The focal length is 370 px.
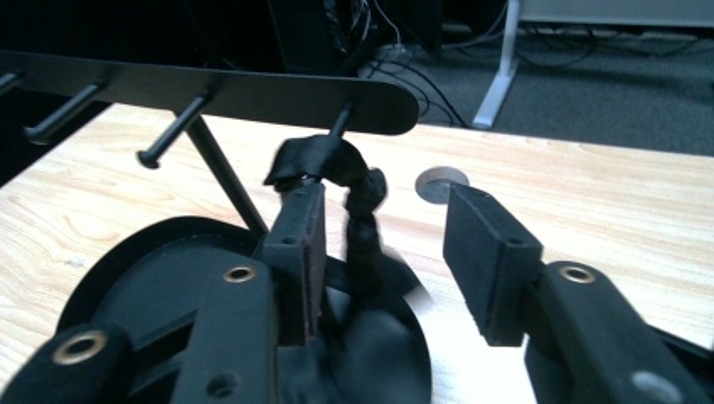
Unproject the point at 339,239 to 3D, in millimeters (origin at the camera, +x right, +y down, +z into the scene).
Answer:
(-15, 34, 324)

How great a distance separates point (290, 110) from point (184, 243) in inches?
10.00

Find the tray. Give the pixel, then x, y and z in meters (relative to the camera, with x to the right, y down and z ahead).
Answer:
(127, 281), at (-0.207, 0.073, 0.328)

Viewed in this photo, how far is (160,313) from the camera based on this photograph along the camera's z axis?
0.983 ft

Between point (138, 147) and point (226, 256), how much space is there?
0.861ft

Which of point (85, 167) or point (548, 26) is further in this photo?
point (548, 26)

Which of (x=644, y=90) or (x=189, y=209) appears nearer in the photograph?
(x=189, y=209)

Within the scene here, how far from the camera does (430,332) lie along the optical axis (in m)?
0.25

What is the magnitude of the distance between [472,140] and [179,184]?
32.5 cm

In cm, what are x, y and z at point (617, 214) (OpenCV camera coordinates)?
(20.6, 1.0, 28.7)

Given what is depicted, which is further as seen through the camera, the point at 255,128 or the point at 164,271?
the point at 255,128

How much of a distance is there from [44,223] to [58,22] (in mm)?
920

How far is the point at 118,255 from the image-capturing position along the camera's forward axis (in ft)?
1.06

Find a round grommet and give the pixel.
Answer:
[442,184]

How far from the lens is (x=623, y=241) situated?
0.890ft

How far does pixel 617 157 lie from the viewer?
32.6cm

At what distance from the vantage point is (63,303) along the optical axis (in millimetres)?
329

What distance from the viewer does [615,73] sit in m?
1.39

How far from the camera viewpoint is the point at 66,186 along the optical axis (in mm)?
454
